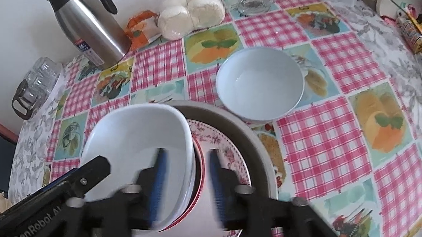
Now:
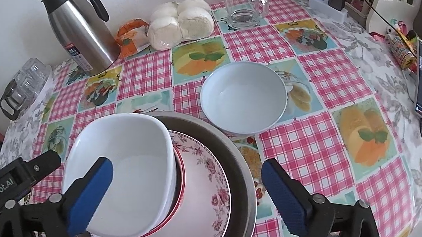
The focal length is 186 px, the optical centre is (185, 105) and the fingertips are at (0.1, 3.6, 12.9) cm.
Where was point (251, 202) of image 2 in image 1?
[272, 191]
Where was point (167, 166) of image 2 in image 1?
[186, 155]
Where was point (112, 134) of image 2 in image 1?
[128, 126]
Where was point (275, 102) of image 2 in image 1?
[291, 87]
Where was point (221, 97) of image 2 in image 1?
[237, 84]
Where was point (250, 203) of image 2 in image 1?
[270, 192]
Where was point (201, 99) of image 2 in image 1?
[217, 87]
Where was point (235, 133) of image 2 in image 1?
[253, 120]
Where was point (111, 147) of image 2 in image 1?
[127, 139]
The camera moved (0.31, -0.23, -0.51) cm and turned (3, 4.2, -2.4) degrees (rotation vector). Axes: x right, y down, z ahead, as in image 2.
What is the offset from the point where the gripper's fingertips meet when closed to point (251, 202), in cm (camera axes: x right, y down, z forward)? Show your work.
In image 1: (272, 191)
Lens distortion: too large to triangulate
Depth by eye ≈ 15.5 cm
Right of the camera ≈ 6.4 cm
Down from the camera ≈ 9.5 cm
From the fingertips = (right, down, depth) - fingertips = (6.4, 9.5, 15.5) - (0.1, 3.6, 12.9) = (6.3, 5.9, 2.6) cm
Between the fingers? no
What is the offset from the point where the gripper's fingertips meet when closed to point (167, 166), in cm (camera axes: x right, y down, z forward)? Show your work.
In image 1: (186, 155)
Lens distortion: small
Without the rotation = (186, 155) rotated by (-3, -4.2, 2.4) degrees = (170, 165)
Parallax in x = 170 - 167 = 3 px, too small to triangulate
Depth by eye ≈ 12.4 cm
Right of the camera ≈ -1.3 cm
Down from the camera ≈ 4.3 cm
From the fingertips = (right, down, depth) - fingertips = (-1.3, 4.3, 12.4) - (0.1, 3.6, 12.9) = (-1.4, 0.7, -0.5) cm
Between the fingers? yes
